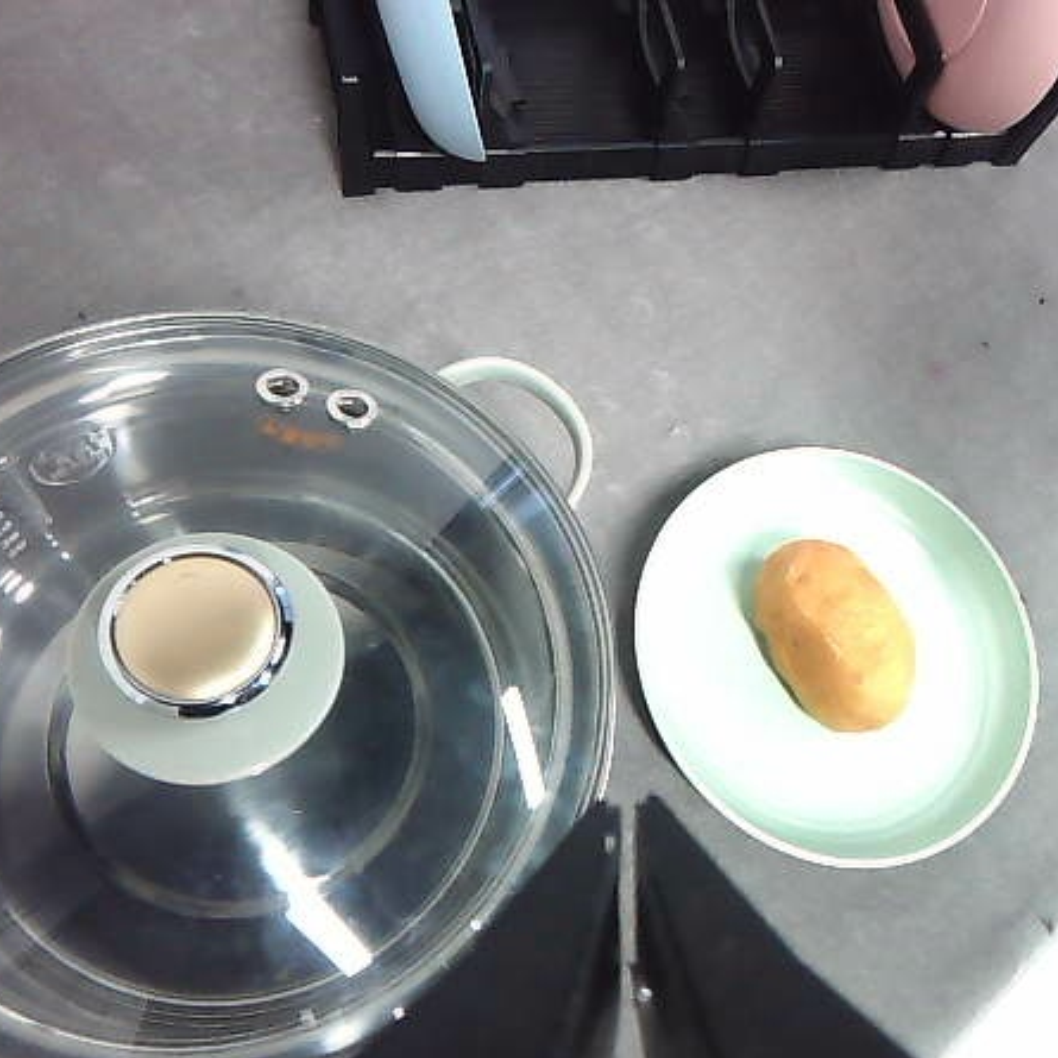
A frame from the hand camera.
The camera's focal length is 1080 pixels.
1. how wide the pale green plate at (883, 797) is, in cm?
approximately 20.8 cm
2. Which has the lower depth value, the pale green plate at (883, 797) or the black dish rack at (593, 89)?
the pale green plate
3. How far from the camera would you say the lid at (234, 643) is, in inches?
approximately 10.9 in
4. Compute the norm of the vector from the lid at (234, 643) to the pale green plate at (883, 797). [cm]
approximately 33.9 cm
